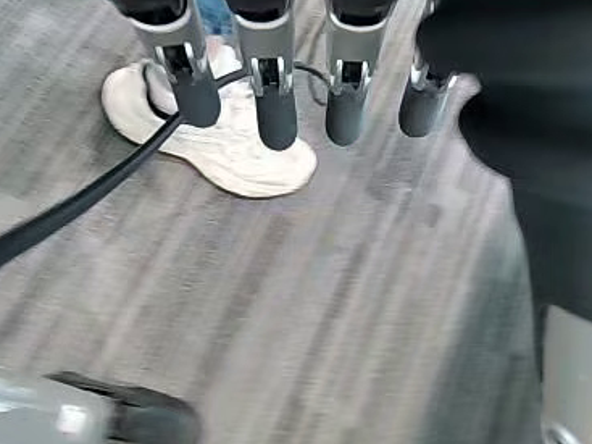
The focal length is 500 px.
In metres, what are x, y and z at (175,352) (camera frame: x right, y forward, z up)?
(-0.133, 0.573, -0.147)

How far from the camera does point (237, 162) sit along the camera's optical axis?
2.127 ft

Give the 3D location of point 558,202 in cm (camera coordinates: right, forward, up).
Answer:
(3.3, 6.1, 0.2)

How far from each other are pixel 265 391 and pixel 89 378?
18.5 cm

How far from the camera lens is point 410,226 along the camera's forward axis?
0.67 m

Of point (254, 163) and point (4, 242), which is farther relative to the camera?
point (254, 163)

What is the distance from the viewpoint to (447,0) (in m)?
0.06

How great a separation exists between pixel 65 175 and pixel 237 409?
0.33m

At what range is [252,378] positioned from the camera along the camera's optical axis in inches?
22.75

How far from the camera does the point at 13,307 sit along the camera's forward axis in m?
0.56

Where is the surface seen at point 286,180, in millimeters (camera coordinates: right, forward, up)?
(-11, 654, 53)

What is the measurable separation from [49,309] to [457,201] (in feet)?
1.70

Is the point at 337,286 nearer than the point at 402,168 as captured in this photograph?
Yes

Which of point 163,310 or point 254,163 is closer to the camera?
point 163,310

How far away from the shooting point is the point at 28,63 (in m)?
0.62

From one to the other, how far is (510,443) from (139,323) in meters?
0.46

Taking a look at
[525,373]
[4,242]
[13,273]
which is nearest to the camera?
[4,242]

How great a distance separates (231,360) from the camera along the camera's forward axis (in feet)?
1.90

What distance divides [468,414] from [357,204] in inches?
11.80

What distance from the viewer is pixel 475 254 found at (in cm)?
66.8

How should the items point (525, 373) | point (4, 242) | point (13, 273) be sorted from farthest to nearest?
point (525, 373), point (13, 273), point (4, 242)

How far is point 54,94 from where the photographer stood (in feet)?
2.04

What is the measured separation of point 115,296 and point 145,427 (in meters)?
0.15
